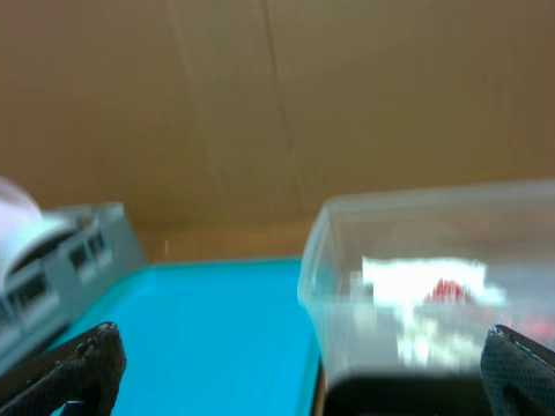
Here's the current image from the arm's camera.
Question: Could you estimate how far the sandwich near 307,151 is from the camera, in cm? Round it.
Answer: I can't tell, because I don't see any sandwich.

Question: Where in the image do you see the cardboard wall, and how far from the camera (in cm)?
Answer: 223,94, 61 cm

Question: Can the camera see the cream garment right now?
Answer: no

